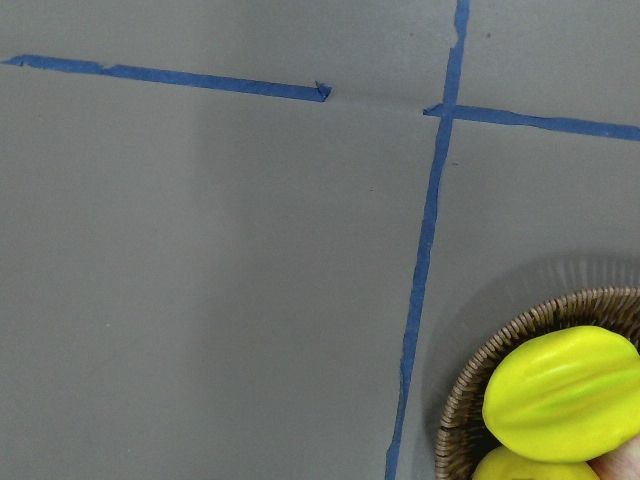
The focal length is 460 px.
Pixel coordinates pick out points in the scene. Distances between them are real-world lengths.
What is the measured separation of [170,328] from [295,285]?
0.104 meters

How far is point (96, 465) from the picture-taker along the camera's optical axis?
1.204ft

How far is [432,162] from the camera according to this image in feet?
1.110

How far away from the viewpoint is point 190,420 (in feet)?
1.178

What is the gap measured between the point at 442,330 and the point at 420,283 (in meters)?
0.038

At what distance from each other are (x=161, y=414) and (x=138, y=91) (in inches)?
9.93

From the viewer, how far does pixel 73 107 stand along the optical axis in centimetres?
36.4

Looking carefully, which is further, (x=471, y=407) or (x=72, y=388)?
(x=72, y=388)

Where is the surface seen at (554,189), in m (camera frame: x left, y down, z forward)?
(-0.167, -0.035, 0.331)

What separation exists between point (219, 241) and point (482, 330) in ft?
0.677

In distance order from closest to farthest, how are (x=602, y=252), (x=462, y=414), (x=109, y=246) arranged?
(x=462, y=414) < (x=602, y=252) < (x=109, y=246)

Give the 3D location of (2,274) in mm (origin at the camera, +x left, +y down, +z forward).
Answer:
(257, 29, 372)

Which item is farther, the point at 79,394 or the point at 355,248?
the point at 79,394

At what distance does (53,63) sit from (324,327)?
297 mm

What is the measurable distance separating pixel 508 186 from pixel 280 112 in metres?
0.176

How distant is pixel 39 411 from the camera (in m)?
0.371

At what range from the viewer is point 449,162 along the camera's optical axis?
33.7cm

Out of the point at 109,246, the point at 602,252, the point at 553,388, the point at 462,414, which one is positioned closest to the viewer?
the point at 553,388

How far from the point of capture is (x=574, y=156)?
329 mm

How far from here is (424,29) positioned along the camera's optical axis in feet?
1.107

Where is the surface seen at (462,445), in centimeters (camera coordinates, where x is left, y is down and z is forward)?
(-9.4, 13.8, 30.8)

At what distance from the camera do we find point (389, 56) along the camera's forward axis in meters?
0.340
